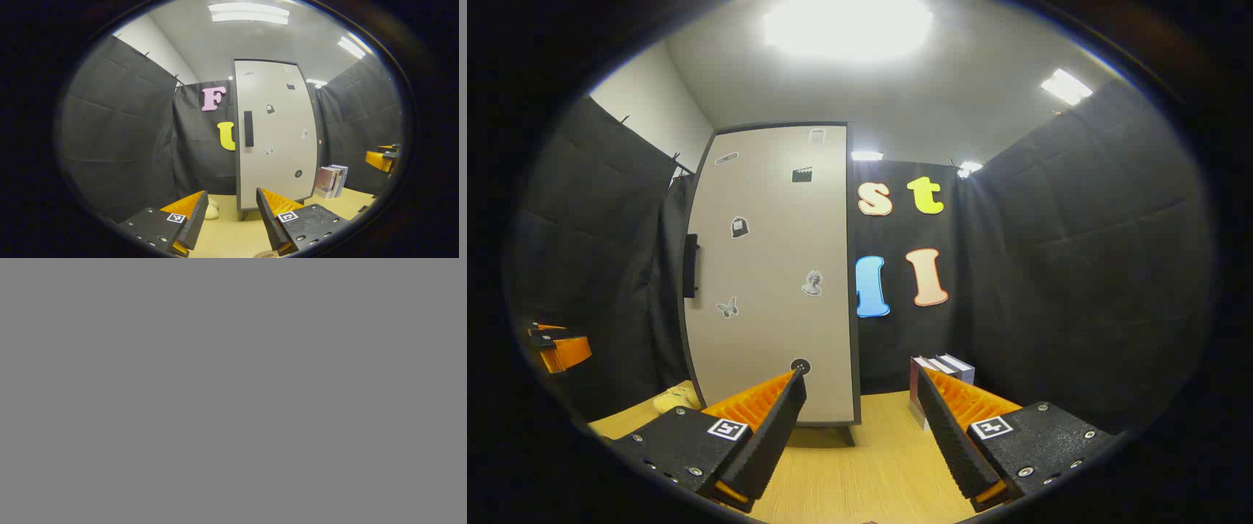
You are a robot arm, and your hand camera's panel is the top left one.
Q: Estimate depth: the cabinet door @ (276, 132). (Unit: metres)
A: Approx. 0.446 m
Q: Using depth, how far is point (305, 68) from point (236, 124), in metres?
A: Approx. 2.831 m
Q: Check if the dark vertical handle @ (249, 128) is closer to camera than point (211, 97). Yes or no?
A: Yes
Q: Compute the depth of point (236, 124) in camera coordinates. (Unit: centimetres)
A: Approx. 46.8 cm
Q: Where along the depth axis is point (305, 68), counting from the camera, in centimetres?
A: Approx. 189.5 cm
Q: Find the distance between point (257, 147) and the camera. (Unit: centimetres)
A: Approx. 44.6 cm
